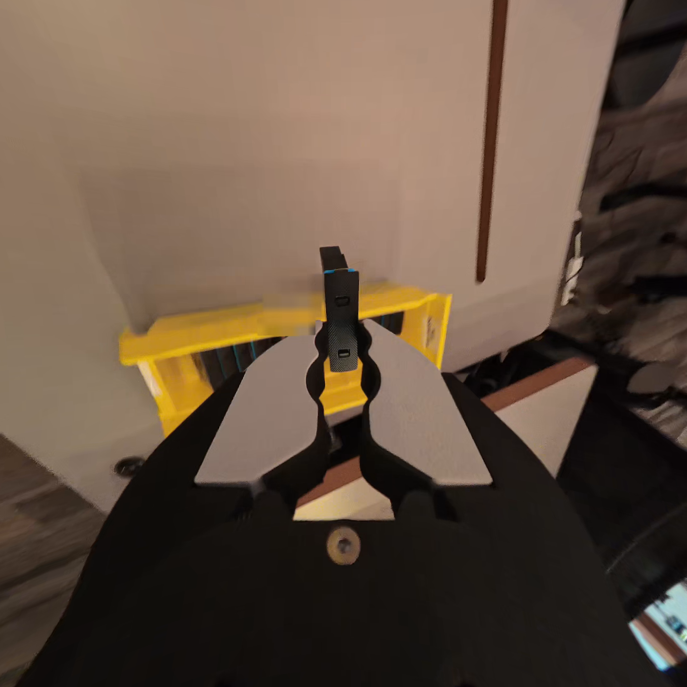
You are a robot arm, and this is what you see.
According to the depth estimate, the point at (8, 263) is 23.3 cm from the camera.
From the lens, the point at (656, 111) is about 123.0 cm away.
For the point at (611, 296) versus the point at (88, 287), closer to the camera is the point at (88, 287).
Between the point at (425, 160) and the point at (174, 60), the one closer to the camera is the point at (174, 60).
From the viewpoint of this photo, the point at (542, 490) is 6.2 cm away.
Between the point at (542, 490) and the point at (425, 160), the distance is 34.5 cm.
